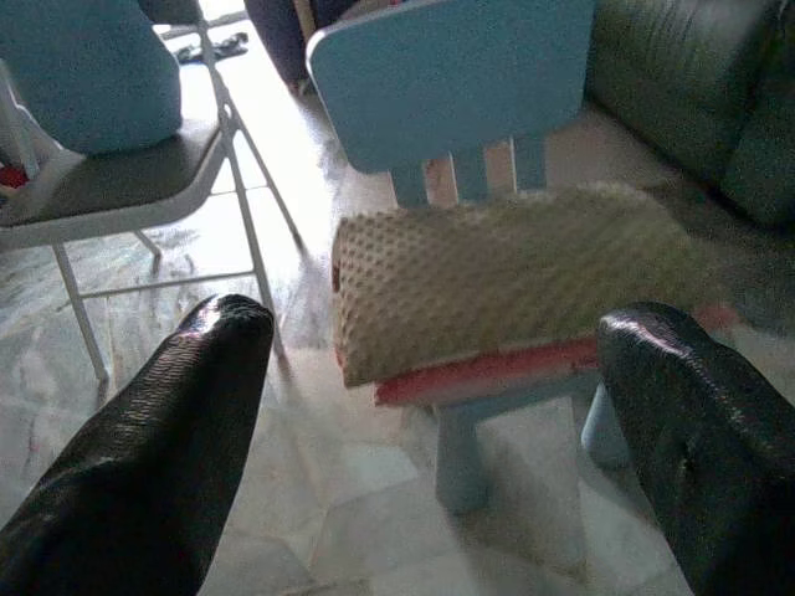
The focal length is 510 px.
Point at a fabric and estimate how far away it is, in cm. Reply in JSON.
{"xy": [440, 286], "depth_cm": 56.2}
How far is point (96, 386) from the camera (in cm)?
105.8
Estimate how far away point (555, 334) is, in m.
0.53
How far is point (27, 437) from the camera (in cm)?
99.5
